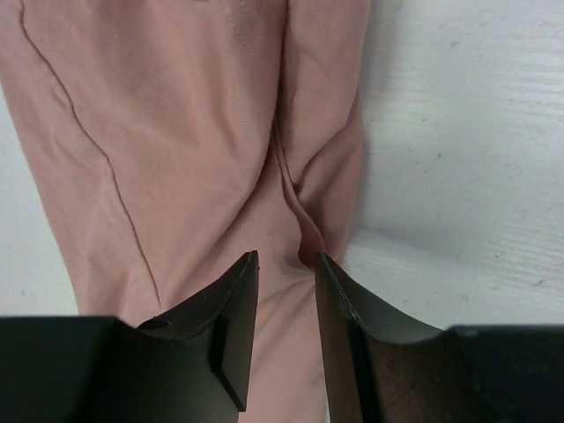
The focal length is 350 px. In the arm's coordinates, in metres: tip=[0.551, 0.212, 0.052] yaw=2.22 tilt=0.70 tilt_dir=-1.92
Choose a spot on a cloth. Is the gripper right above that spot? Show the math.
Cloth: pixel (309, 242)
Going straight down, the gripper lands at: (303, 243)
Offset right in the image ≈ 0.002 m
Offset up in the image ≈ 0.000 m
Image right, in the arm's axes = (cos(yaw), sin(yaw)) = (cos(2.22), sin(2.22)) = (-0.605, 0.797)
Image up, in the arm's axes = (-sin(yaw), cos(yaw)) = (-0.797, -0.605)
Move = offset right · image right + offset up · image up = 0.002 · (-0.605, 0.797) + 0.000 · (-0.797, -0.605) = (-0.001, 0.002) m
Target = tip + move = (0.551, 0.212) + (-0.001, 0.002) = (0.550, 0.214) m
Distance to move = √((-0.001)² + 0.002²) = 0.002 m
Lined up (within 0.02 m)? 0.002 < 0.02, so yes
